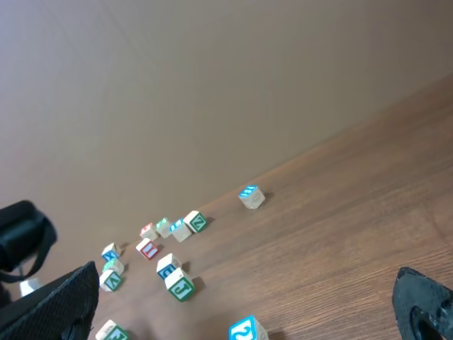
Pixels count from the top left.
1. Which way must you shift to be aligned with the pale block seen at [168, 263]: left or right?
left
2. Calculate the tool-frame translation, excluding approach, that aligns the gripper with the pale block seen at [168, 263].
128 mm left, then 274 mm down
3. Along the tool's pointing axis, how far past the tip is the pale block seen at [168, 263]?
around 313 mm
